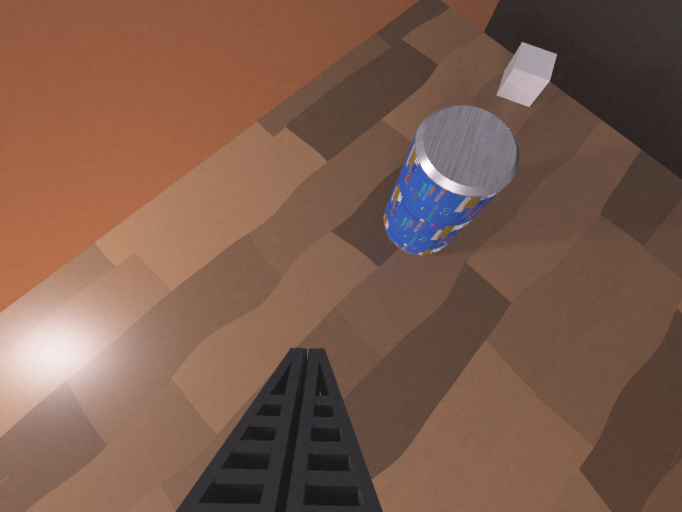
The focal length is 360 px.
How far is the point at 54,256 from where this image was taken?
1.251m

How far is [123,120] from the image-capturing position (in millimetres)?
1431

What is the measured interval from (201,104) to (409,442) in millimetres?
1547

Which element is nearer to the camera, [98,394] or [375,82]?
[98,394]

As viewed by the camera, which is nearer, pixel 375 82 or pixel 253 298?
pixel 253 298

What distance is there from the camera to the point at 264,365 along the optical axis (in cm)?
29.1

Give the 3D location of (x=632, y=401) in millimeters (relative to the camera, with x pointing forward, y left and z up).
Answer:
(300, -241, -120)

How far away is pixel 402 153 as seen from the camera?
360mm

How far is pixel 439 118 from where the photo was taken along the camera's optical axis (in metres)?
0.226

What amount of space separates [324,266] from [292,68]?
1.493m

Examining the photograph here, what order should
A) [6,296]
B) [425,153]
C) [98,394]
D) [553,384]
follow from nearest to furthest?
[425,153], [98,394], [553,384], [6,296]

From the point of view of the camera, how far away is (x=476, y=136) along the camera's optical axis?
0.224m

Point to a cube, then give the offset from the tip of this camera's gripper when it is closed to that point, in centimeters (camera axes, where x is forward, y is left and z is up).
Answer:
(526,74), offset (23.9, -19.2, 21.1)

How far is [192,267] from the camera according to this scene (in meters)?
0.312

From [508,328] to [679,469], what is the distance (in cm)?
16.4

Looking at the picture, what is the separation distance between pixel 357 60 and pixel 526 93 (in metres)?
0.180

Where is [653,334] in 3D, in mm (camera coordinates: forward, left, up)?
(318, -275, -69)

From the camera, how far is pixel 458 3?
5.692 ft

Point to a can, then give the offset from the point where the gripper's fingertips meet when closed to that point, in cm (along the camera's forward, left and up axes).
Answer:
[449,177], offset (9.8, -7.4, 8.0)
